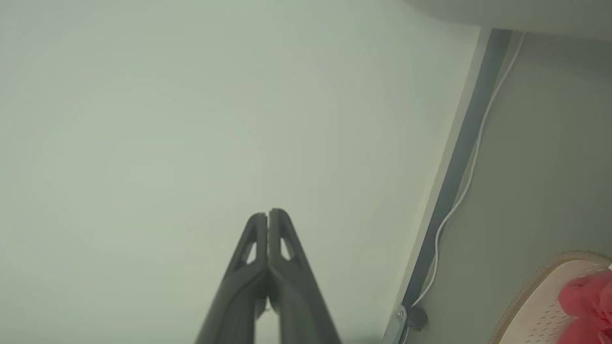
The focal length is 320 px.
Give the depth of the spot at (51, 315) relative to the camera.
0.759 m.
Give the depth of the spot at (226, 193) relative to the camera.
0.702 m.
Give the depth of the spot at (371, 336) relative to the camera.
1.041 m.
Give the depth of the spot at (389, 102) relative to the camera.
0.686 m.
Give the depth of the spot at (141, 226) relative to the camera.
0.696 m.
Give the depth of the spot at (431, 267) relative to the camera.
0.914 m.
